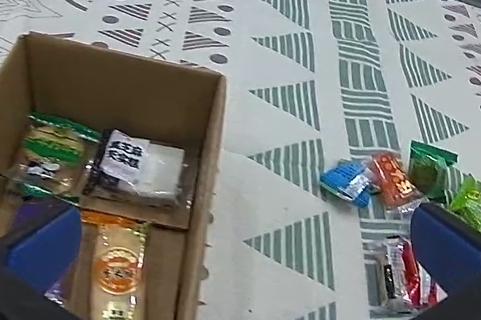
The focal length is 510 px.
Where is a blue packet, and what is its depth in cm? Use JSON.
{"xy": [346, 180], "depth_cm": 40.6}
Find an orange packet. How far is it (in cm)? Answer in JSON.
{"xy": [117, 275], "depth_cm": 28.6}
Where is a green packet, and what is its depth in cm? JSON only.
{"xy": [55, 153], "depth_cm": 34.2}
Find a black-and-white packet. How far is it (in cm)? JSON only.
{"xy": [143, 167], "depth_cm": 34.7}
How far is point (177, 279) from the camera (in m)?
0.320
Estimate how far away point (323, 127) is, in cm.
48.0
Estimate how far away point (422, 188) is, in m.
0.428
